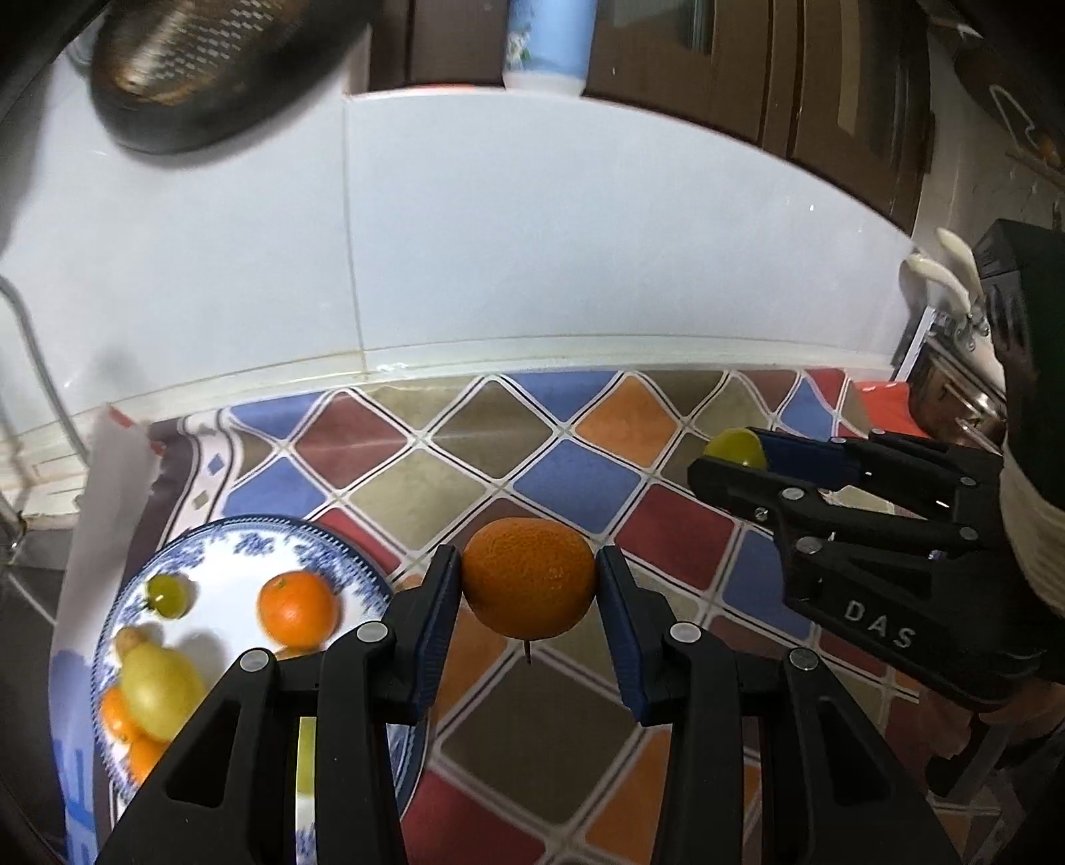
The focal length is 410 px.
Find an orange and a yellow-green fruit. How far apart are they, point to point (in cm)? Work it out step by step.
Orange: pixel (526, 571), depth ≈ 10.1 cm
Yellow-green fruit: pixel (737, 446), depth ≈ 14.7 cm
Offset in the image plane ≈ 8.9 cm
Depth offset = 14.7 - 10.1 = 4.6 cm
Distance = √(offset in the image plane² + depth offset²) = √(8.9² + 4.6²) = 10.0 cm
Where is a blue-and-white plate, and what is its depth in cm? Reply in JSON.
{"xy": [227, 559], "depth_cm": 18.8}
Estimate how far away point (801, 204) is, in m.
0.256
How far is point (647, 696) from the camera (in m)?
0.065
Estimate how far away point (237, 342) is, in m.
0.235
